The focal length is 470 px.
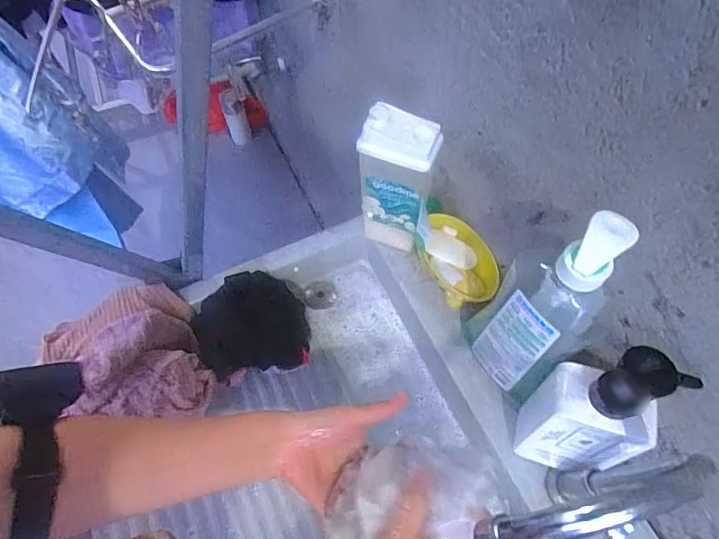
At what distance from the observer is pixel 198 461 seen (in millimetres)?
379

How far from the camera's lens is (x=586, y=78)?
0.34 meters

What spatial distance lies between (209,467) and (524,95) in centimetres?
41.2

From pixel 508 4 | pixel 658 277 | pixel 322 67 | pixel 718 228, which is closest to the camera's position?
pixel 718 228

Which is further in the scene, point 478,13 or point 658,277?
point 478,13

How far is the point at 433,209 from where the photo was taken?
615 millimetres

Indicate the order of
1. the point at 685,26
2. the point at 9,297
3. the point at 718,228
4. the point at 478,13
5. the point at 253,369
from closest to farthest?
the point at 685,26, the point at 718,228, the point at 478,13, the point at 253,369, the point at 9,297

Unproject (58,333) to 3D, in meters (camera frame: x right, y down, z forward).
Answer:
(-0.344, 0.073, 0.534)

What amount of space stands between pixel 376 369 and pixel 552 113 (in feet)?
1.24

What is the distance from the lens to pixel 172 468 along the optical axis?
0.37m

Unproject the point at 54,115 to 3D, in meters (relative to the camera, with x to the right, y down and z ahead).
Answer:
(-0.387, -0.197, 0.594)

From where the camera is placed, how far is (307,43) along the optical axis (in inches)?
42.10

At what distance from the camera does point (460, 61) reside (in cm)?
47.0

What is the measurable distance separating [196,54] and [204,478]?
47.33 inches

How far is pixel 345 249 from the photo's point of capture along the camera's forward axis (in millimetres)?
656

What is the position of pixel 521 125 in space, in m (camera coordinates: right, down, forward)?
(0.146, -0.131, 0.422)

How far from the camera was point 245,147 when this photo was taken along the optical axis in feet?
5.95

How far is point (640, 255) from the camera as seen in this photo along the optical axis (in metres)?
0.35

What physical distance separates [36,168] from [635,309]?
0.72m

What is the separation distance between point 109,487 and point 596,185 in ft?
1.42

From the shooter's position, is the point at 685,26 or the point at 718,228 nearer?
the point at 685,26

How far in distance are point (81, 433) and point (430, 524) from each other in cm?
26.5
